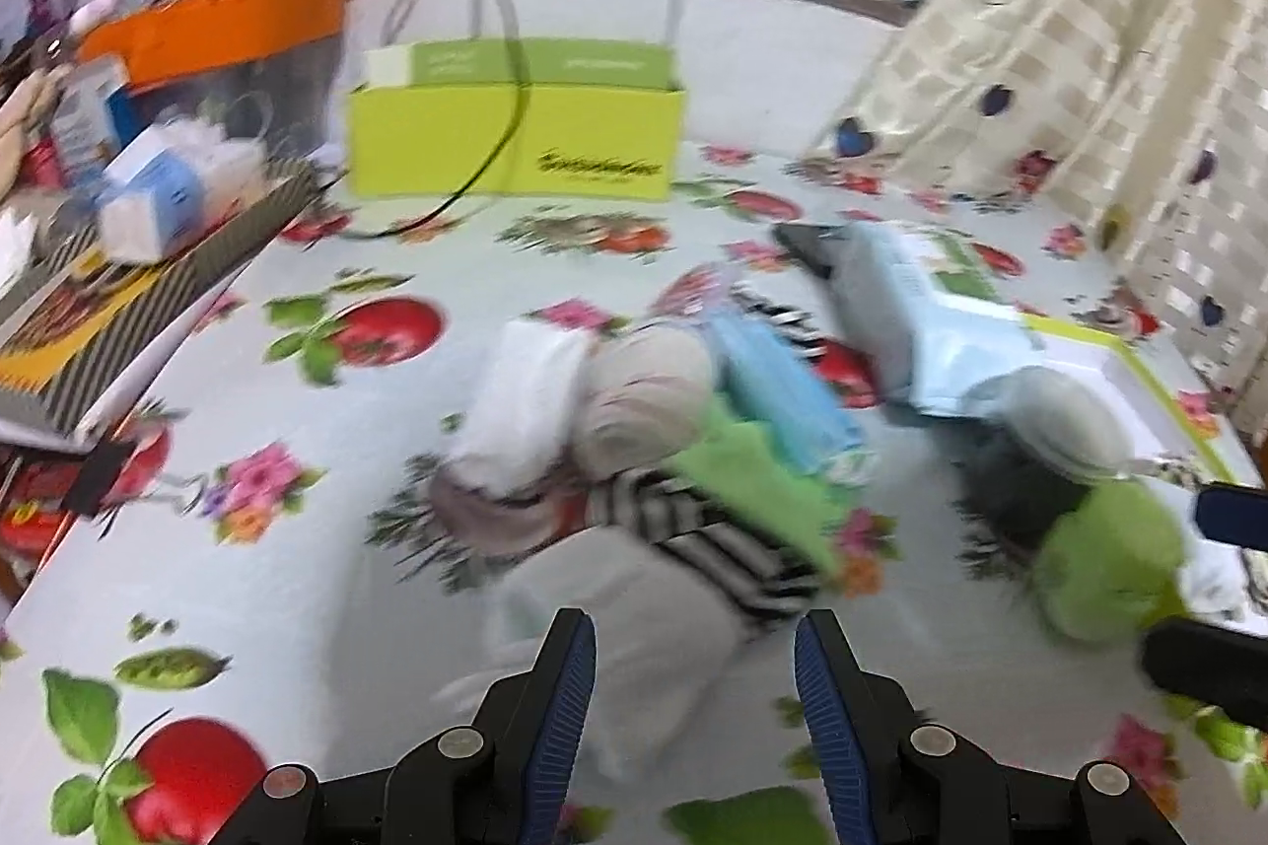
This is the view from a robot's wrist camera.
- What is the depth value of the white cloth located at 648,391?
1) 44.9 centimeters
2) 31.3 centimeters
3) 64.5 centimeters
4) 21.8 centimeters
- 4
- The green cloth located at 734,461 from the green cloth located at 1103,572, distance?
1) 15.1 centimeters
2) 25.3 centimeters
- 1
